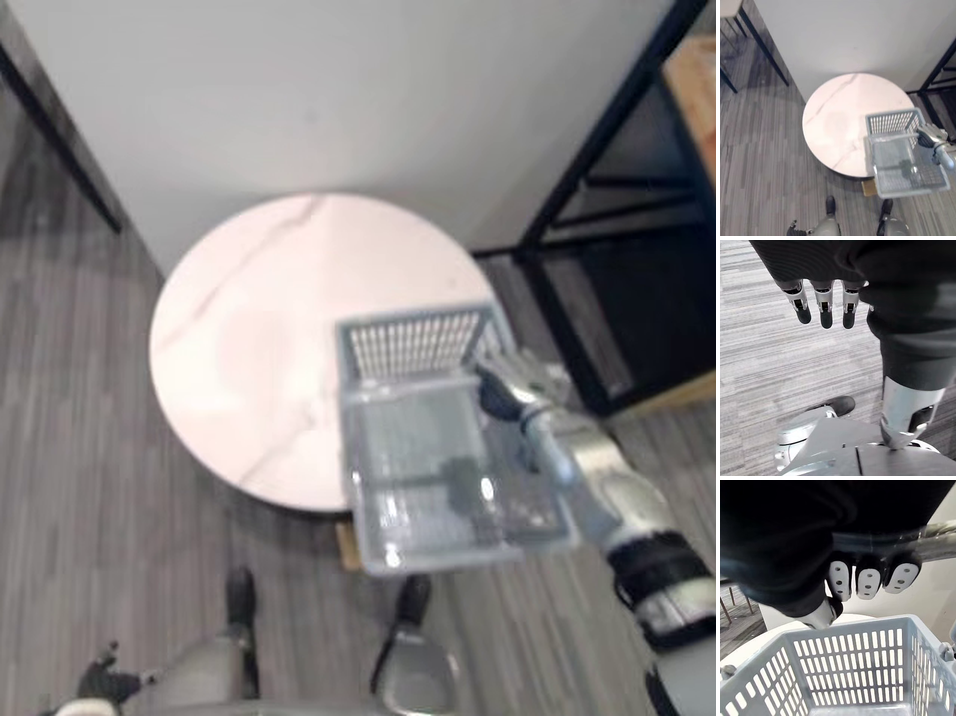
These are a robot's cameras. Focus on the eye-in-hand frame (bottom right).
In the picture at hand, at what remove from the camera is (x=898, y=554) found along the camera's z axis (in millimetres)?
72

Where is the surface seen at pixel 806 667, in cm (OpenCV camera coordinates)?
(-6.3, 13.8, 29.2)

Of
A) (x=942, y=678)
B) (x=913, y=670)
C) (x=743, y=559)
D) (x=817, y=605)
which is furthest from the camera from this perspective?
(x=913, y=670)

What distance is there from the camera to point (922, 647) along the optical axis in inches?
7.16

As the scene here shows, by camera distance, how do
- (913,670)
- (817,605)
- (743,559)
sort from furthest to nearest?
1. (913,670)
2. (817,605)
3. (743,559)

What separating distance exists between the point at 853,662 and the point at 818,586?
0.793ft

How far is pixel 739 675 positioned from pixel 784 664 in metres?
0.094

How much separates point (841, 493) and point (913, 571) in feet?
0.158

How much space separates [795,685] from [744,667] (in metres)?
0.130

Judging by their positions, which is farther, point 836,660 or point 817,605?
point 836,660

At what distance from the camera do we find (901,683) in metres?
0.273

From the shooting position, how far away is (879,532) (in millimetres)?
67

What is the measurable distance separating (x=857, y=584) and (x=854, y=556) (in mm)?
16

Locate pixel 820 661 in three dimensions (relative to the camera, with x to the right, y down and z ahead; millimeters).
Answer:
(-35, 122, 284)

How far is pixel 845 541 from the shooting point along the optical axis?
7.0 cm

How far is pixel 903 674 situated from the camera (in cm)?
26.5

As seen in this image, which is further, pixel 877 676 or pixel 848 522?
pixel 877 676

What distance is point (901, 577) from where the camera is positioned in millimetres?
79

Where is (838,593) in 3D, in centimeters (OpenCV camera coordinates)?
(0.1, -0.3, 9.5)

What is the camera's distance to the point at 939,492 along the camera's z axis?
59 mm

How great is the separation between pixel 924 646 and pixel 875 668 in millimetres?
128

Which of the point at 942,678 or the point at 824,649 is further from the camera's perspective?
the point at 824,649

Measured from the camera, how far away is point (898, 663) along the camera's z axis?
0.261 meters
